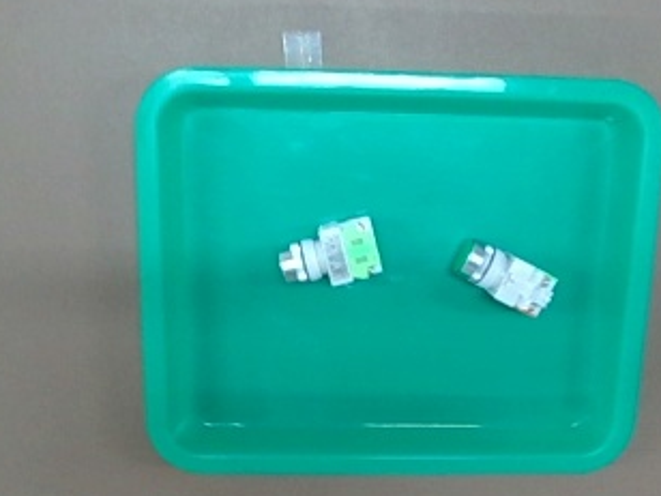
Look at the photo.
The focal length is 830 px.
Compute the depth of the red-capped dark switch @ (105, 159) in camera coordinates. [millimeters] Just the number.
Not in the image.
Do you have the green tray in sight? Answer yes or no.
Yes.
